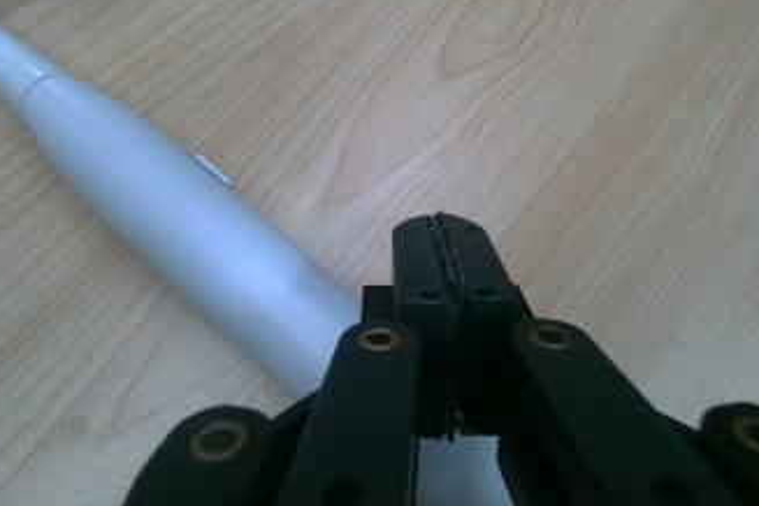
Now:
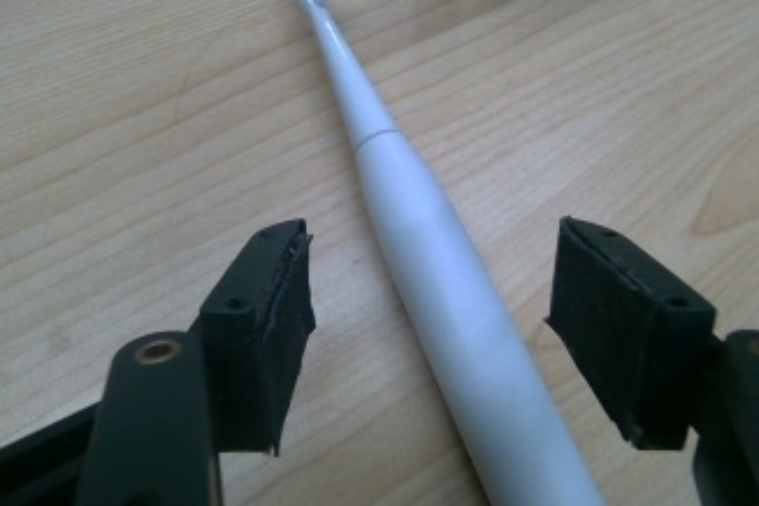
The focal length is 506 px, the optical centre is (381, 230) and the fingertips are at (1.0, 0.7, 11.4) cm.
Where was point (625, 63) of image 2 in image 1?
[227, 19]
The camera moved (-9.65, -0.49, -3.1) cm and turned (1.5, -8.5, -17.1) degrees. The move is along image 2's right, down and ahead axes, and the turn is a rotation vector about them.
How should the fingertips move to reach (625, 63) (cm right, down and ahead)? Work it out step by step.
Match in image 1: (227, 19)
Lens distortion: small
With the camera's turn undone = (227, 19) rotated by (-1.5, 8.5, 17.1) degrees = (370, 15)
Parallax in x = 370 - 625 = -255 px
Pixels from centre = 370 - 381 = -11 px
Depth = (focal length * move right - pixels from centre * move ahead) / parallax = (506 * (-9.65) - (-11) * (-3.1)) / (-255) = (-4882.9 - 34.1) / (-255) = -4917 / (-255) = 19.3 cm
Right of the camera = (x - centre x) * depth / focal length = (625 - 381) * 19.3 / 506 = 9.3 cm
Down from the camera = (y - centre y) * depth / focal length = (63 - 230) * 19.3 / 506 = -6.4 cm
Offset = (right, down, depth) - fingertips = (9.3, -6.4, 19.3) - (1.0, 0.7, 11.4) = (8.3, -7.1, 7.9) cm
Is that point where the fingertips would close? no
